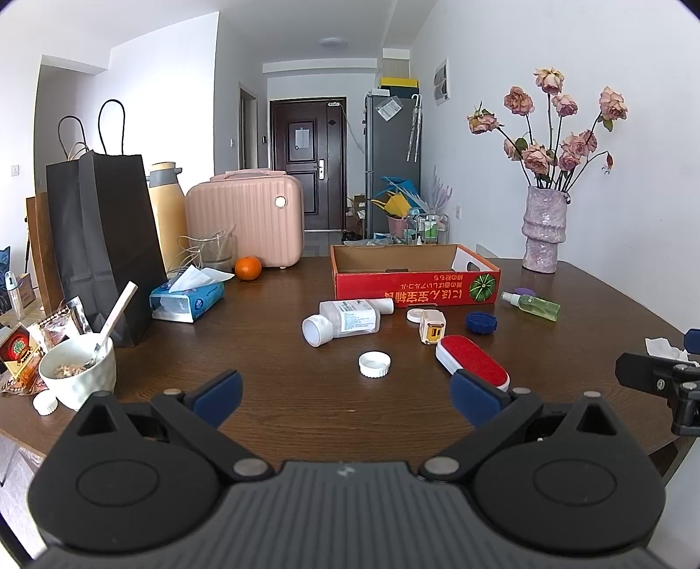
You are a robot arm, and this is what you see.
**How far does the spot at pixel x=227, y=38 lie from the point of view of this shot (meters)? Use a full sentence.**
The distance from the camera to the spot at pixel x=227, y=38 is 2.47 m.

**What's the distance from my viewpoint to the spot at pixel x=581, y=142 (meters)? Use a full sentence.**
From the lens, the spot at pixel x=581, y=142 is about 0.60 m away.

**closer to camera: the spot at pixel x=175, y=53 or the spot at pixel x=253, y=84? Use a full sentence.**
Of the spot at pixel x=175, y=53 and the spot at pixel x=253, y=84, nearest the camera position is the spot at pixel x=175, y=53.

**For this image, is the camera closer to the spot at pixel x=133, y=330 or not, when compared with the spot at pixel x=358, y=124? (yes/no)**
yes

